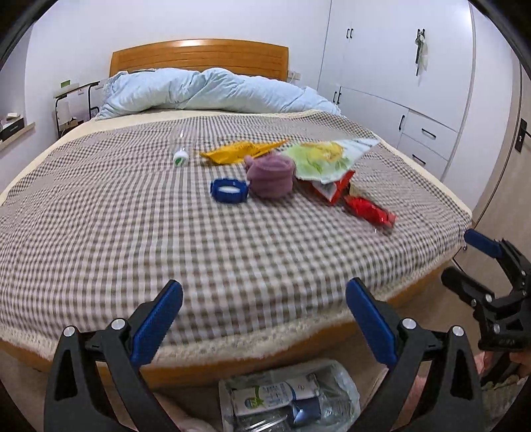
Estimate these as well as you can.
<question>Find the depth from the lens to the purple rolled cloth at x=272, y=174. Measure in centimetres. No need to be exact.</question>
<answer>26 cm</answer>
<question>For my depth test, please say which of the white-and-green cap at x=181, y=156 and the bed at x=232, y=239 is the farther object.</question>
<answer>the white-and-green cap</answer>
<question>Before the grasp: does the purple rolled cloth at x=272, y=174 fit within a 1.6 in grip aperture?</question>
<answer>no</answer>
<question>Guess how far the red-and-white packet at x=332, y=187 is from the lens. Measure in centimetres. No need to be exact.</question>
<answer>31 cm</answer>
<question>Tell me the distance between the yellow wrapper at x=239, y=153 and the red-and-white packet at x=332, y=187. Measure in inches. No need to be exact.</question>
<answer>8 in</answer>
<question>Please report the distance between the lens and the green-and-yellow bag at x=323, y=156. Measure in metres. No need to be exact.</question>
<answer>0.32 m</answer>
